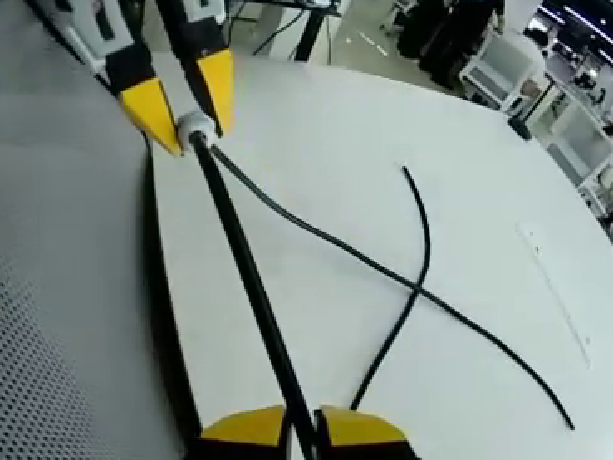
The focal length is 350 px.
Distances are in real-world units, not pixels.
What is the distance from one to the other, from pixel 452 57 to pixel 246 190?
134.56 inches

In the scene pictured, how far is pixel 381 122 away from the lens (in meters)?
0.599

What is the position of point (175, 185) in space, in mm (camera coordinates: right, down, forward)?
(-139, -49, 353)

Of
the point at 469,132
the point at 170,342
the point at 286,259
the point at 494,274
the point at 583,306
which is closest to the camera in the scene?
the point at 170,342

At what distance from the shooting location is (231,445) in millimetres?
76

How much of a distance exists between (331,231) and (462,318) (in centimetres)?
18.3

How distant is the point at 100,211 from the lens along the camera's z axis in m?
0.282

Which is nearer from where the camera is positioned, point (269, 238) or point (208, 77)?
point (208, 77)

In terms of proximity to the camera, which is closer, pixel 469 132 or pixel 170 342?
pixel 170 342

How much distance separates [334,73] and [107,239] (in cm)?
56.9

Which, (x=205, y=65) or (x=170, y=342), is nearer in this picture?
(x=205, y=65)

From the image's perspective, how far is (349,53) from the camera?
2.876 meters

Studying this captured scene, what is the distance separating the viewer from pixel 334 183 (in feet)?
1.450

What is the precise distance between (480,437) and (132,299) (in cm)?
35.9

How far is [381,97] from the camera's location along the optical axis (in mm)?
681

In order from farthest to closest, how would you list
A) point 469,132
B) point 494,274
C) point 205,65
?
1. point 469,132
2. point 494,274
3. point 205,65

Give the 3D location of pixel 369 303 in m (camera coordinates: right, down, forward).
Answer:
(0.063, 0.073, 0.343)

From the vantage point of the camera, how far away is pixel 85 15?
4.90 inches

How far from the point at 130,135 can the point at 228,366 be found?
27.2 cm

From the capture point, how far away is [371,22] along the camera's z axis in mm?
3991

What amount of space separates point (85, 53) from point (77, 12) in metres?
0.024

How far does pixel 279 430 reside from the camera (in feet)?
0.290

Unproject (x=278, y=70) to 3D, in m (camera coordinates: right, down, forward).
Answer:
(-0.052, -0.296, 0.601)
